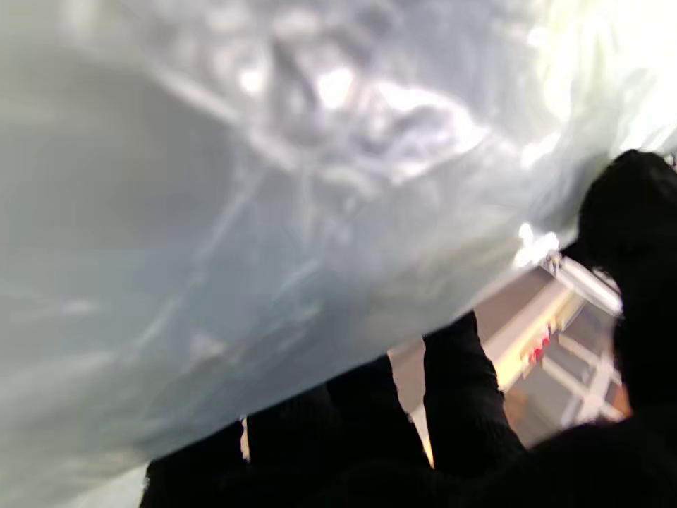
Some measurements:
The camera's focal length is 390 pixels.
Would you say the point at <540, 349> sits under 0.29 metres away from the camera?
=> No.
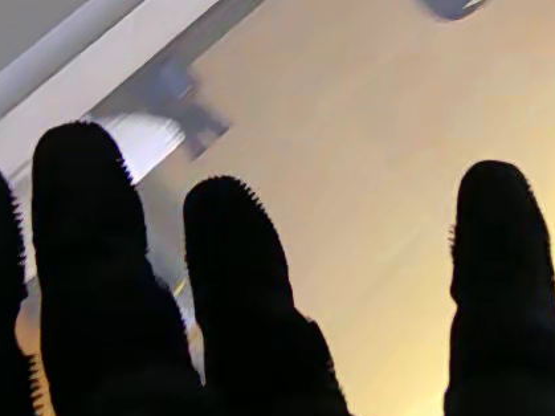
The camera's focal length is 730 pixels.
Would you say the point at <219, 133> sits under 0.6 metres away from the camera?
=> Yes.
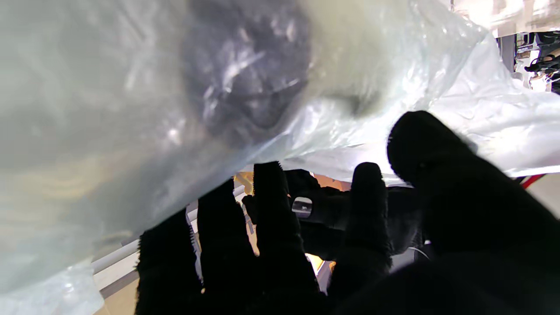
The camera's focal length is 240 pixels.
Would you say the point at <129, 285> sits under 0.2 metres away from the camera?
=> No.
